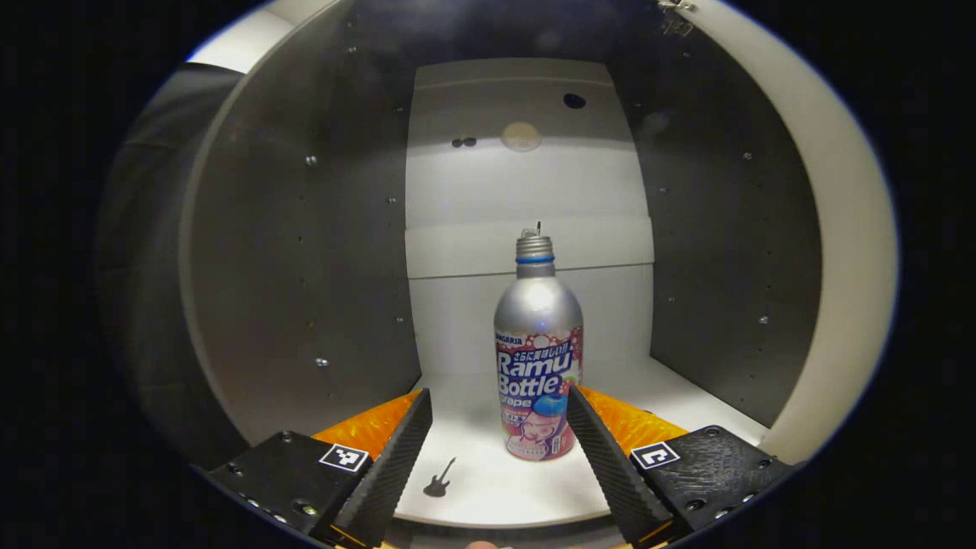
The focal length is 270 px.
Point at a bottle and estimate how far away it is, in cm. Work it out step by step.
Pixel: (538, 311)
Endpoints: (495, 341), (582, 341)
Span in pixels = 582 − 495 = 87 px
Real span ≈ 5.6 cm
Depth = focal length × real span / span in pixels = 270 × 5.6 / 87 = 17.4 cm
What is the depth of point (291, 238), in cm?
13.5
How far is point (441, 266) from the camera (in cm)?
34.8
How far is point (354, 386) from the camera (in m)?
0.187
